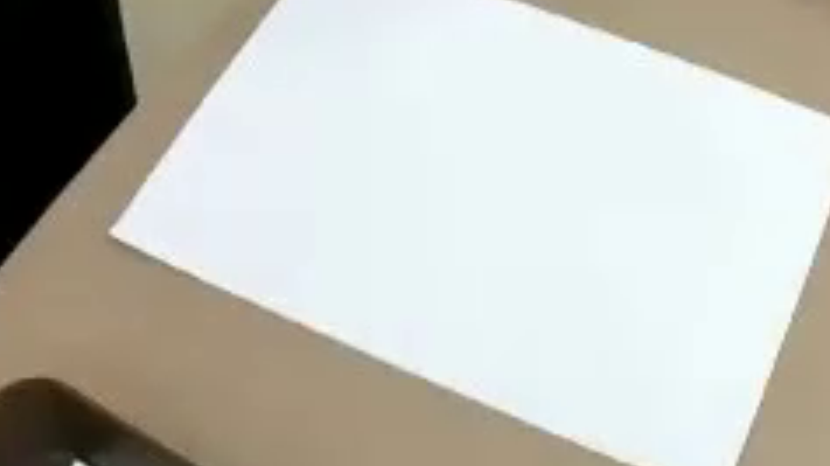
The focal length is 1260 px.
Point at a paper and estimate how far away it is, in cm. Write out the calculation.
Location: (551, 218)
Edge pixels: (215, 84), (790, 315)
Size in pixels = √((790 - 215)² + (315 - 84)²) = 620 px
Physical size ≈ 30.1 cm
Distance = focal length · physical size / size in pixels = 1260 · 30.1 / 620 = 61.2 cm
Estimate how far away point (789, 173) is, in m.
0.60
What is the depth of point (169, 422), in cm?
52.3
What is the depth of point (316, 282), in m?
0.56
